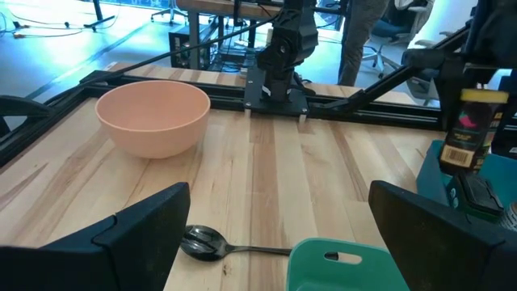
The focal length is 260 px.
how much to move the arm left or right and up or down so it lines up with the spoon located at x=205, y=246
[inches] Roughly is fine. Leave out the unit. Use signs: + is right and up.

(-3, -5)

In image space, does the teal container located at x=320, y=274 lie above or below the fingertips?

Below

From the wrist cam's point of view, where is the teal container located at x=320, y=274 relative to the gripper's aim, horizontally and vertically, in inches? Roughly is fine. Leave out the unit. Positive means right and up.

(2, -5)

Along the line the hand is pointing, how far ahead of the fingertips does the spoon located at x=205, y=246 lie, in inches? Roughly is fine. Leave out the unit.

4

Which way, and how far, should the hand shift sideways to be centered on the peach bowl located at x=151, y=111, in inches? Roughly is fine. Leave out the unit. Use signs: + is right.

-7

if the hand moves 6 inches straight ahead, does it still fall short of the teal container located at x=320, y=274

No

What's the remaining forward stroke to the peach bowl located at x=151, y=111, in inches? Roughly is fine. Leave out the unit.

12

